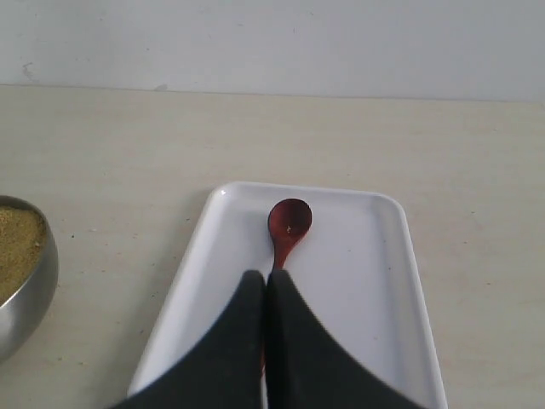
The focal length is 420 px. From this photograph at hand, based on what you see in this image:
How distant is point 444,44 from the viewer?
0.60 meters

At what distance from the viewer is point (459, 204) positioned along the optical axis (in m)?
0.44

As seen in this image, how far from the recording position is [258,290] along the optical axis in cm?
9.9

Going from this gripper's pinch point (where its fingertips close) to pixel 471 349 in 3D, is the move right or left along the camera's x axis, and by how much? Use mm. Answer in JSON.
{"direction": "right", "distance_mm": 143}

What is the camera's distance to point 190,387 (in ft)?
0.21

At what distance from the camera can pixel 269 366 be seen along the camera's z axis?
0.326 ft

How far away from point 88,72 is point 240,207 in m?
0.40

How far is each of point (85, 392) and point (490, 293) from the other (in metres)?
0.31

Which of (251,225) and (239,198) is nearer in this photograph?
(251,225)

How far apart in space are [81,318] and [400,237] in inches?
10.79

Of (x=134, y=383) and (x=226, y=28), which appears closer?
(x=134, y=383)

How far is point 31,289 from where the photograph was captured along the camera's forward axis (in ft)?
0.85

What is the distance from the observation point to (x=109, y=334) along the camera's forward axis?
30.9cm

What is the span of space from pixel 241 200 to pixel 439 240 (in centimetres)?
19.6

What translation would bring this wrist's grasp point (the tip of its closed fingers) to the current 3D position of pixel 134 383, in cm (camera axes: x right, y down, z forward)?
(-8.8, 9.5, 15.3)

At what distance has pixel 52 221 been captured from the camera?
1.344 feet

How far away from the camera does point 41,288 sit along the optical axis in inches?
10.56

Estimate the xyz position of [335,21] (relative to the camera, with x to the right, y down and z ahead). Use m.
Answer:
(0.090, -0.230, 0.590)

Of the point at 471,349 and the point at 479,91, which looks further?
the point at 479,91

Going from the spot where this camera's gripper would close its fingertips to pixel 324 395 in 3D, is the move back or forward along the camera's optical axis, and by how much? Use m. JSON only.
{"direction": "back", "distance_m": 0.057}

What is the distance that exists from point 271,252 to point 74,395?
180mm

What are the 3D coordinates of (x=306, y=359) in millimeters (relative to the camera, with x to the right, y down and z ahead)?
(6, 30, 74)

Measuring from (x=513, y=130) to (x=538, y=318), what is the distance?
12.57 inches

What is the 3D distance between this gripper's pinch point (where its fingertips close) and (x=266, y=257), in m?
0.25

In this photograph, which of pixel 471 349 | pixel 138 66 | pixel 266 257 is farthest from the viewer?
pixel 138 66

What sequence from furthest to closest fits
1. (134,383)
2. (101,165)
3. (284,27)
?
(284,27) > (101,165) > (134,383)

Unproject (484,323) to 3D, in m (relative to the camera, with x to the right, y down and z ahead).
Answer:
(0.161, 0.103, 0.319)
